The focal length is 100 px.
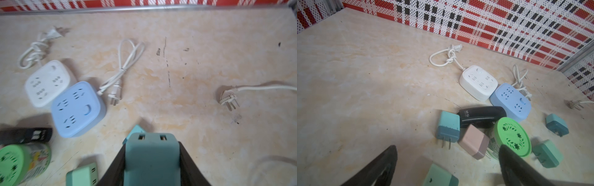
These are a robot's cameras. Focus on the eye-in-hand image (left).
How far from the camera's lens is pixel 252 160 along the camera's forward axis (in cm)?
19.6

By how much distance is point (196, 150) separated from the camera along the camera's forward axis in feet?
0.68

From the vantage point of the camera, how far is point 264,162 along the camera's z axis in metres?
0.19

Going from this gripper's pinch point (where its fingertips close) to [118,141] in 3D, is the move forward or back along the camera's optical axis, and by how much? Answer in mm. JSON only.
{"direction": "forward", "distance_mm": 130}

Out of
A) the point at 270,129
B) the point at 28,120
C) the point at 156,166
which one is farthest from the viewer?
the point at 28,120

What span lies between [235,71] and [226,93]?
7.6 cm

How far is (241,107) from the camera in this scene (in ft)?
0.74

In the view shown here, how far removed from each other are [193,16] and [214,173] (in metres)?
0.38

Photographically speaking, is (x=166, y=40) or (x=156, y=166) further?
(x=166, y=40)

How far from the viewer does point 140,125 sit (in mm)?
231

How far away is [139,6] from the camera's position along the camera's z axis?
0.38 metres

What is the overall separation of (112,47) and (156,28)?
0.14m

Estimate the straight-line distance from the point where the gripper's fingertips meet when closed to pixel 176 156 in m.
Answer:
0.03

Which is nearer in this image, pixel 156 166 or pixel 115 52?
pixel 156 166

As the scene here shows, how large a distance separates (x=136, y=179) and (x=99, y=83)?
0.805 ft

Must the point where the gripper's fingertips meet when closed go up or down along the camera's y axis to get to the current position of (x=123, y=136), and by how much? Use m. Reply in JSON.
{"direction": "down", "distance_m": 0.043}

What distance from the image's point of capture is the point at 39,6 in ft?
1.36

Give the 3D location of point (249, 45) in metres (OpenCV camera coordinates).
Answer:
(0.259, -0.111, 0.272)

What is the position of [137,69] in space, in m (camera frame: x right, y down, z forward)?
(-0.033, -0.053, 0.276)

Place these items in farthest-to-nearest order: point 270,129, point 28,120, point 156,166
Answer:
point 28,120
point 270,129
point 156,166

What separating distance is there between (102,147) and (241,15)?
0.50 meters

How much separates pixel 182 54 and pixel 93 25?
0.980ft

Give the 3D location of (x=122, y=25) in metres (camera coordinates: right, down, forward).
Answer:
(-0.088, -0.192, 0.329)

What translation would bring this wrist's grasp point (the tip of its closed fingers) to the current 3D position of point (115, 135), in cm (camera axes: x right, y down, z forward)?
(-7.5, 4.2, 13.4)

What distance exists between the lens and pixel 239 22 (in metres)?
0.30

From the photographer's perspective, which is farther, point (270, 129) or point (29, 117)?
point (29, 117)

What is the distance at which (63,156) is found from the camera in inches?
8.80
